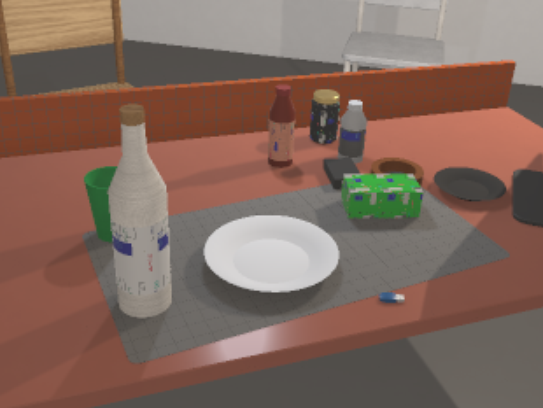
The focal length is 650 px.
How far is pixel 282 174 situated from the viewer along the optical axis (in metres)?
1.33

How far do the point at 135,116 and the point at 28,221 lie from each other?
1.449ft

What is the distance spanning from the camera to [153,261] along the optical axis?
89.5cm

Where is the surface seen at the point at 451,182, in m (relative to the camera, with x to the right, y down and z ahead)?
(0.362, -0.043, 1.311)

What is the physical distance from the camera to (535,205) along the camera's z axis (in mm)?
1230

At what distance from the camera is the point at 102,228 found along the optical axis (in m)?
1.08

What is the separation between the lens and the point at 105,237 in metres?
1.09

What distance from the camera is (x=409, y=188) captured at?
117.9cm

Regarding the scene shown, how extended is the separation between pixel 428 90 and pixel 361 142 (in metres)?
0.36

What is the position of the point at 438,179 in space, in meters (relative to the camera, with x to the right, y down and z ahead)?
(0.335, -0.050, 1.300)

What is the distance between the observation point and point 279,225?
44.46 inches

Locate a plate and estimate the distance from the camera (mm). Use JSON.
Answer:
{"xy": [470, 184], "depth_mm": 1307}

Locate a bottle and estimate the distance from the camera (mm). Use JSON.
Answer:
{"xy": [139, 223], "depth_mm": 857}

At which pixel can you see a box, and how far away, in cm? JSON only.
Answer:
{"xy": [380, 195], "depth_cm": 116.5}

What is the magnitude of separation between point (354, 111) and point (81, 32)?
129.2 centimetres

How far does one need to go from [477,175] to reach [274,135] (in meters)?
0.42

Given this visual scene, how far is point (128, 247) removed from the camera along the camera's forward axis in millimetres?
877
